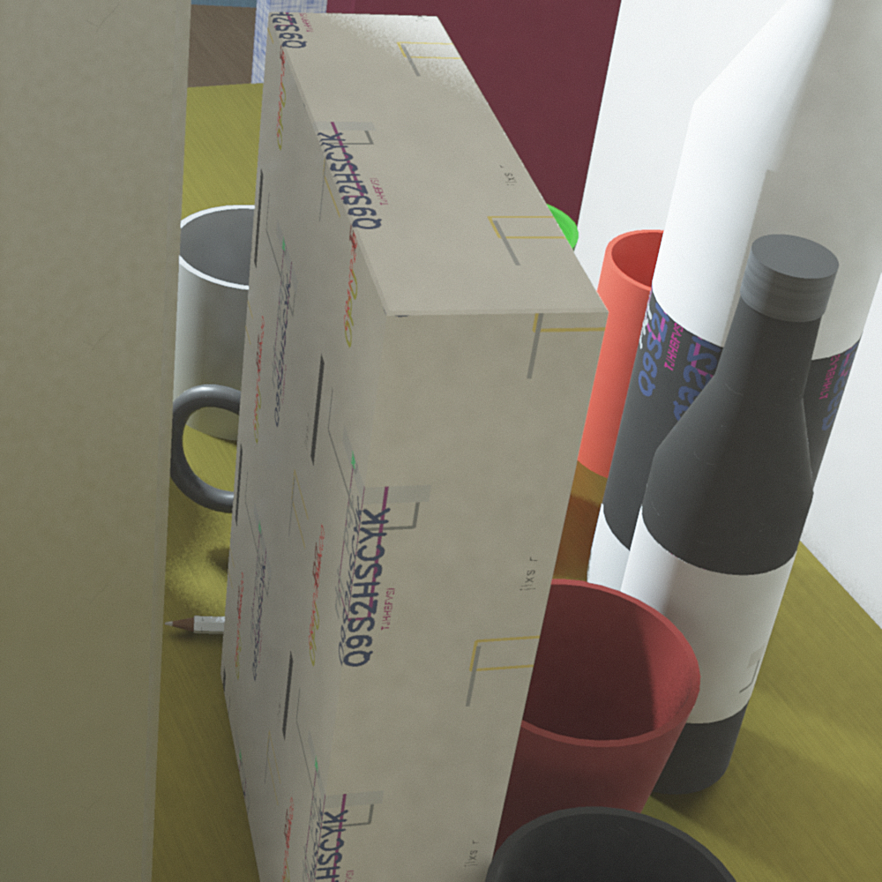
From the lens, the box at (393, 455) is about 0.43 m away.
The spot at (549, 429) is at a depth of 0.44 m.
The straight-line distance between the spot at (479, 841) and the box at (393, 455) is 0.16 m.
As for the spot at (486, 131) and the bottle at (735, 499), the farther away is the bottle at (735, 499).
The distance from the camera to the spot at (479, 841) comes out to 0.53 m.
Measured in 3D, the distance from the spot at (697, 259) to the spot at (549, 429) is 0.25 m.
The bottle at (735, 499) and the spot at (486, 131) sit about 0.18 m from each other.
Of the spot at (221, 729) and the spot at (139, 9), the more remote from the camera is the spot at (221, 729).
